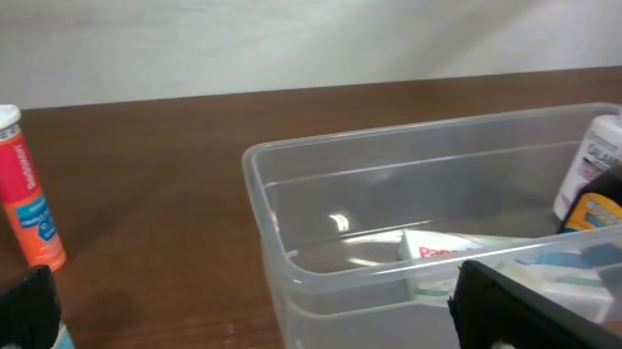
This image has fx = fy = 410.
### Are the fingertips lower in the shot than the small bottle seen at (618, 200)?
yep

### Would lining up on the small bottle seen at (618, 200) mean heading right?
yep

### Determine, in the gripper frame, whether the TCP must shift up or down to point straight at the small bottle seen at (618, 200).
down

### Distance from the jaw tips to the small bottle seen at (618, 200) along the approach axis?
6.1 in

